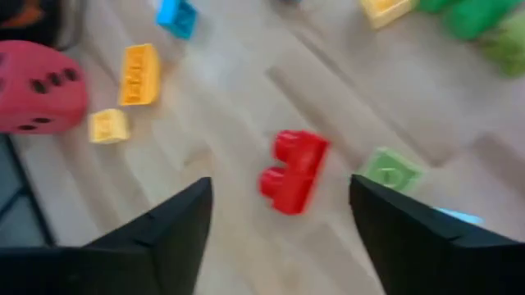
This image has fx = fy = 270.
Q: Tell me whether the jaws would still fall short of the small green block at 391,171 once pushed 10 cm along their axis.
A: nope
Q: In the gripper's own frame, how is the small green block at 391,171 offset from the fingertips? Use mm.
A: right by 80 mm, down by 26 mm, forward by 71 mm
